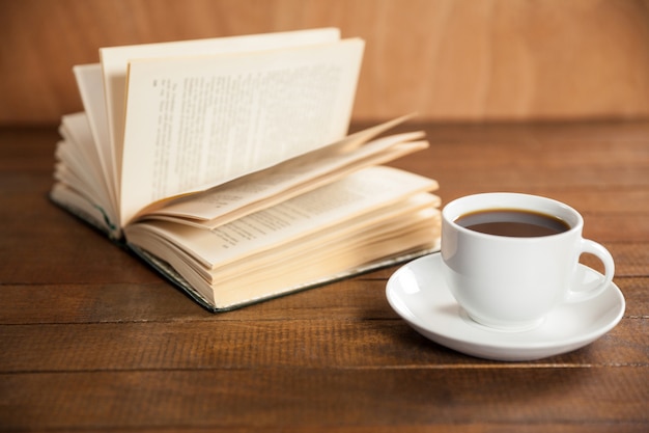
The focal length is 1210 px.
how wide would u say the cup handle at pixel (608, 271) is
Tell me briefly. About 2.4 centimetres across.
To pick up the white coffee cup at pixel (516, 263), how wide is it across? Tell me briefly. Something like 8.1 centimetres.
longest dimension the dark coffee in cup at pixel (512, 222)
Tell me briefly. Best guess, 7.1 centimetres.
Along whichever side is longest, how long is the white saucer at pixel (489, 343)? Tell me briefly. It comes to about 13.8 centimetres.
